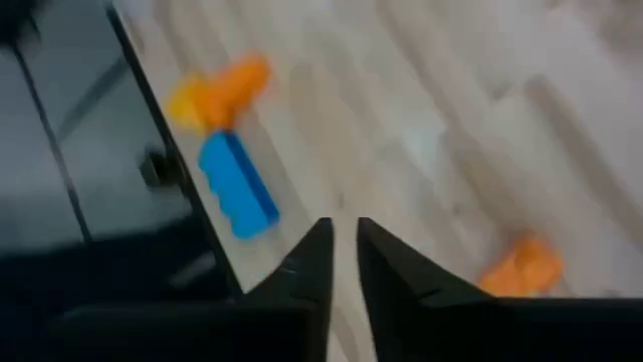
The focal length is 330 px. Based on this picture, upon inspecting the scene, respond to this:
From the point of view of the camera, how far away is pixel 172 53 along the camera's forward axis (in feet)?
1.509

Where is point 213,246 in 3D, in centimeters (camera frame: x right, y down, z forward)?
(-14.6, 9.3, 44.7)

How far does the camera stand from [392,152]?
0.339 metres

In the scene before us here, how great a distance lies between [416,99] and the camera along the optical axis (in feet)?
1.067

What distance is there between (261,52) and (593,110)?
0.338 metres

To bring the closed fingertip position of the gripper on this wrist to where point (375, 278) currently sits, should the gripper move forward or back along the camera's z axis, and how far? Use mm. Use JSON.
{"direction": "back", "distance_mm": 26}

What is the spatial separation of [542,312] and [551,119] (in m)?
0.307

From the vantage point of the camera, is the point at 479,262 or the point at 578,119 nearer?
the point at 578,119

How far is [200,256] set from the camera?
19.74 inches

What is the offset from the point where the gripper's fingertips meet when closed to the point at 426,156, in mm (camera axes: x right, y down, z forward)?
(95, -40, 215)

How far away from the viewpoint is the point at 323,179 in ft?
1.225

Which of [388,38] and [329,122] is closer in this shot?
[388,38]

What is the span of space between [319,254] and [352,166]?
0.284m

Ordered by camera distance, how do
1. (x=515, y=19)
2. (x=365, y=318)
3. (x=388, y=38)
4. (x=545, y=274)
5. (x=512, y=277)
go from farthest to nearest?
(x=365, y=318) > (x=388, y=38) > (x=515, y=19) > (x=512, y=277) > (x=545, y=274)

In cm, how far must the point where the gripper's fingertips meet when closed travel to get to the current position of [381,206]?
24.4

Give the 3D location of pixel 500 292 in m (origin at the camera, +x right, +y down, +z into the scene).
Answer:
(0.156, 0.098, 0.280)

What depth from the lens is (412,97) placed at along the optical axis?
32.7cm

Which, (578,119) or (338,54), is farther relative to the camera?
(338,54)

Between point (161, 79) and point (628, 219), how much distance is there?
0.552m

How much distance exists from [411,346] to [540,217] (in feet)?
0.938

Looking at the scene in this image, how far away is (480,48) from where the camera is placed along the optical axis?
0.298 m

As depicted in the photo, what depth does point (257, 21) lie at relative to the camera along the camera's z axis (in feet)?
1.303

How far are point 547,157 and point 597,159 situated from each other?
3.5cm

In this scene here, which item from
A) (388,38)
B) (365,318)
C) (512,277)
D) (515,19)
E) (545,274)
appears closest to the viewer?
(545,274)

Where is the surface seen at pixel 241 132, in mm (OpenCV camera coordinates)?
(-100, -59, 418)

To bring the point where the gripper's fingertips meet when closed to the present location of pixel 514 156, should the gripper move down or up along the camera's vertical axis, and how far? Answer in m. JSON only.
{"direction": "up", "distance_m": 0.038}

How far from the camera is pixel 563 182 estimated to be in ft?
0.913
